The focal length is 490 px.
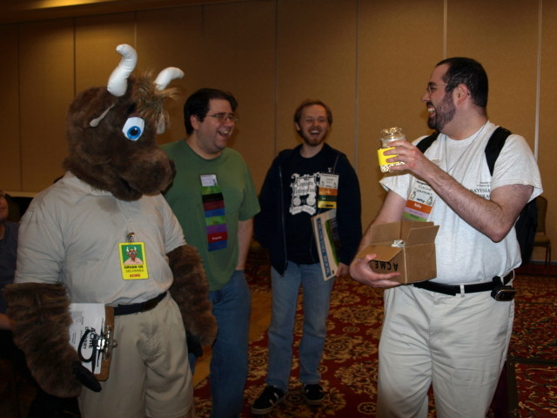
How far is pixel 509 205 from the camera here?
66.3 inches

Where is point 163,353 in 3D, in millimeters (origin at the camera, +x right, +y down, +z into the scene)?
(-426, 536, 1794)

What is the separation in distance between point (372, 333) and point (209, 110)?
2553mm

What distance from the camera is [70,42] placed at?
30.4 ft

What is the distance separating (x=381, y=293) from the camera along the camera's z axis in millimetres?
5473

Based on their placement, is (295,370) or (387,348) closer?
(387,348)

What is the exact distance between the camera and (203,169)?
98.7 inches

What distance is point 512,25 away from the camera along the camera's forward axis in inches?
262

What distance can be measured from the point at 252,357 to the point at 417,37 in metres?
5.40

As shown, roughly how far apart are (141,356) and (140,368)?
0.14 feet

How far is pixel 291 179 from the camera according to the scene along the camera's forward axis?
3.16 m

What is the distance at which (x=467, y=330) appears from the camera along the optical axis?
5.94 ft

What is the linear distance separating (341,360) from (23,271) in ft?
8.48

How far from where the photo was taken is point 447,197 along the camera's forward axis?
5.56 feet

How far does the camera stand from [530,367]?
11.7 ft

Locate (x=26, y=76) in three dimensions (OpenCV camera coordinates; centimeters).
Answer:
(-500, -263, 962)

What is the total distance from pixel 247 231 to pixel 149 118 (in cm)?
113

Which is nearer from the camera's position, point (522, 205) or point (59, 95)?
point (522, 205)

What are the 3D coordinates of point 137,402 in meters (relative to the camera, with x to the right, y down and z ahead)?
(-0.50, 0.69, 1.73)

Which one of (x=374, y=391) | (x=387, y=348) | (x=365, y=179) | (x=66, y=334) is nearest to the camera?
(x=66, y=334)

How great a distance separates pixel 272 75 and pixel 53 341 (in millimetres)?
6838

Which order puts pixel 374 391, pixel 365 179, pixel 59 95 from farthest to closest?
1. pixel 59 95
2. pixel 365 179
3. pixel 374 391

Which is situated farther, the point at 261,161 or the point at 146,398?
the point at 261,161
